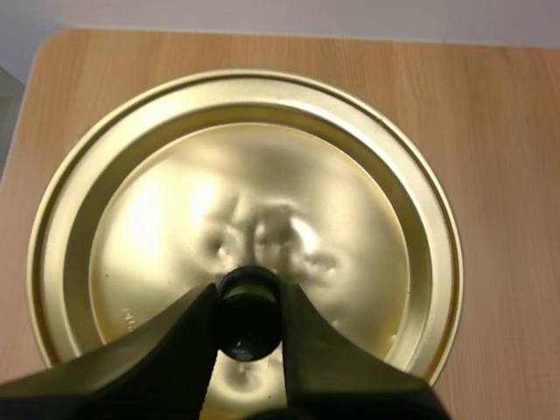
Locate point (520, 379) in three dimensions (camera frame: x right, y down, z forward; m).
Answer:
(0.216, 0.157, 0.311)

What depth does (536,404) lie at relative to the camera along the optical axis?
306 millimetres

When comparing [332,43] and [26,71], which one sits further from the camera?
[26,71]

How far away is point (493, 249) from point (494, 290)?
0.041m

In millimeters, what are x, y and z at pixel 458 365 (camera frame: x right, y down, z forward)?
(160, 145, 313)

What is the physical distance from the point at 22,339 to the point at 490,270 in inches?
17.81

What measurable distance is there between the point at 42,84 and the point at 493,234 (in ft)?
1.700

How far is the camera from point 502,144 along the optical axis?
374 mm

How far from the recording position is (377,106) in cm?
38.3

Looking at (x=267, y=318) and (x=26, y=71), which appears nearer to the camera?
(x=267, y=318)

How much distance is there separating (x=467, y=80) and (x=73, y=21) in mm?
461

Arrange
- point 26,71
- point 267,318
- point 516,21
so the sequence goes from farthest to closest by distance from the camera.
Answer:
point 26,71 → point 516,21 → point 267,318

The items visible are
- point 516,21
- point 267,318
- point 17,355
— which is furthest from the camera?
point 516,21

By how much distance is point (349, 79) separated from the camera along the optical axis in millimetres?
391

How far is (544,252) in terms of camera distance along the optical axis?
0.343 m

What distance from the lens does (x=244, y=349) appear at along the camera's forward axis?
0.373 feet

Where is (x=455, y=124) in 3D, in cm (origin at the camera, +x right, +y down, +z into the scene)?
(19.0, -9.5, 37.9)

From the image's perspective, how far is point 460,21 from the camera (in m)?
0.377

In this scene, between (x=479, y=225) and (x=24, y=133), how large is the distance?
49.4cm

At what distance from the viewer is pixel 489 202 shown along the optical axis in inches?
14.01

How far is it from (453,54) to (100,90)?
1.360 ft

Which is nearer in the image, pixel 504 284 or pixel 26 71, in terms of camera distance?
pixel 504 284

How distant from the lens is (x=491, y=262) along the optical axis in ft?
1.113
